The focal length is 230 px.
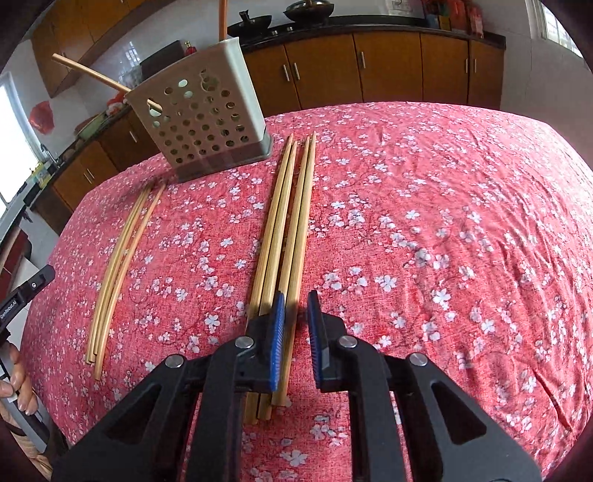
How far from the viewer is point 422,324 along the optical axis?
11.0cm

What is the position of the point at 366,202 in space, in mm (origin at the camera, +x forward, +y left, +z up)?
(175, -56, 30)

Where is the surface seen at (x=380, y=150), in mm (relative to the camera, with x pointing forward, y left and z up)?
(218, -89, 95)

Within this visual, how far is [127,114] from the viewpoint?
1074 millimetres

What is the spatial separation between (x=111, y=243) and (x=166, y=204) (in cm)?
10.6

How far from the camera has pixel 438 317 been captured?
109 mm

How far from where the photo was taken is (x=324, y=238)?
163mm

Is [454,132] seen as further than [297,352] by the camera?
Yes

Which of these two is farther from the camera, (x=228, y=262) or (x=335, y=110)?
(x=335, y=110)

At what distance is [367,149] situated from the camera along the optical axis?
0.733 feet

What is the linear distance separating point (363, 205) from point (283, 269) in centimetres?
8.0

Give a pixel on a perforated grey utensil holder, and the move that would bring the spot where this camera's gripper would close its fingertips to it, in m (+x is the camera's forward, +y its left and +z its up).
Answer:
(202, 122), offset (0.079, 0.102, 0.163)

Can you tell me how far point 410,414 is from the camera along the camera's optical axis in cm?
4.8

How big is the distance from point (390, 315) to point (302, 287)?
0.189ft

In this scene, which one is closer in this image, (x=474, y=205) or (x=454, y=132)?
(x=474, y=205)

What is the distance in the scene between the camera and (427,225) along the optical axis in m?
0.149

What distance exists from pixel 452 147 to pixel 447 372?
0.232 meters

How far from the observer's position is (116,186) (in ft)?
1.193
